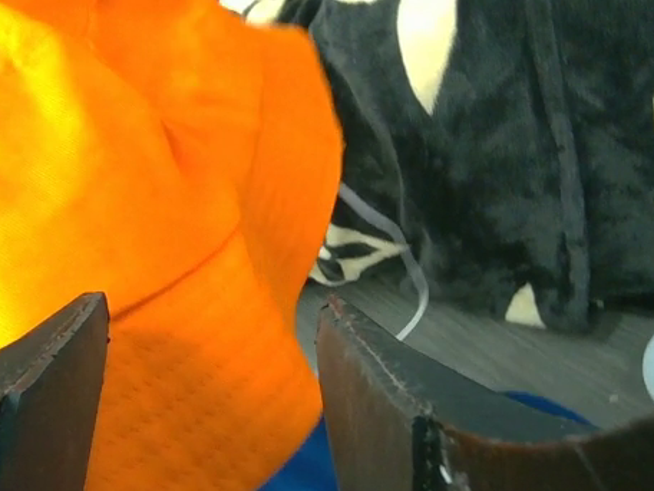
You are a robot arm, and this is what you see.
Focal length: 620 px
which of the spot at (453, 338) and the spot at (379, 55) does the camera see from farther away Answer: the spot at (453, 338)
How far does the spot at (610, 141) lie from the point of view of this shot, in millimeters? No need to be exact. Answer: 389 mm
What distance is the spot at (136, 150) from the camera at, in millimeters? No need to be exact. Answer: 182 mm
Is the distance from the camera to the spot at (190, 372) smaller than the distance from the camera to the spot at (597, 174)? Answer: yes
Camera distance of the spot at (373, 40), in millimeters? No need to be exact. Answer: 406 mm
